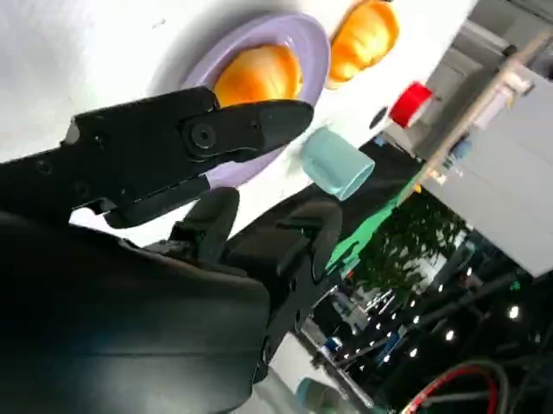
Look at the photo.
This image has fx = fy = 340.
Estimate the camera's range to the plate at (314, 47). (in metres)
Depth: 0.320 metres.
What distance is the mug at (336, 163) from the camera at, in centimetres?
Close to 49.4 centimetres.
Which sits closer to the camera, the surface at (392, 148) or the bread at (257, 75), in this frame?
The bread at (257, 75) is the nearer one.
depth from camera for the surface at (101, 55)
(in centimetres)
About 19.2 centimetres.
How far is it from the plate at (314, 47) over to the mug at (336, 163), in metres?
Best guess: 0.201 metres.
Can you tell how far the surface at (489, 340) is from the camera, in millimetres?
Approximately 3991 millimetres.
